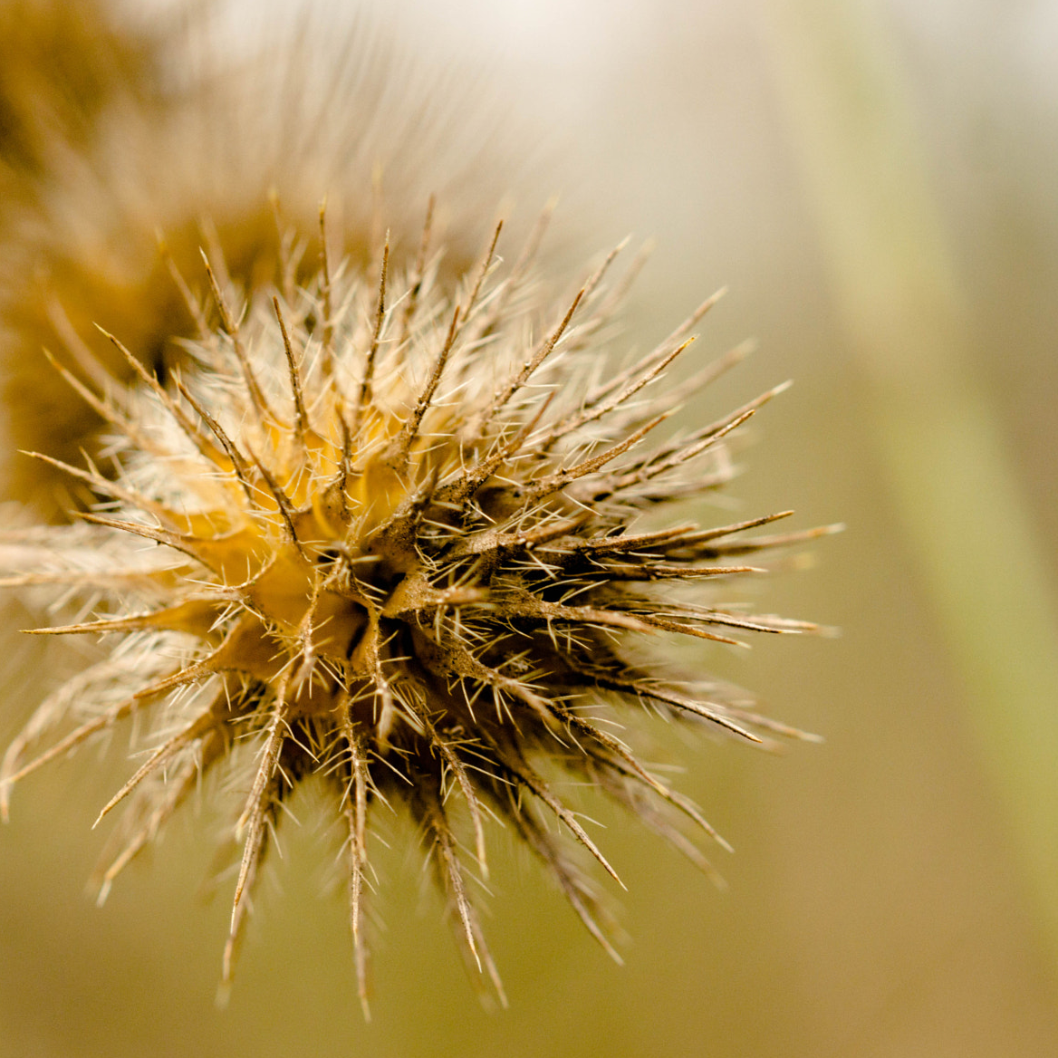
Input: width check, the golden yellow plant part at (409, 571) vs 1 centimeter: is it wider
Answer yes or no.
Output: Yes.
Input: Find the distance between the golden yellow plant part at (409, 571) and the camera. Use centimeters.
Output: Roughly 4 centimeters.
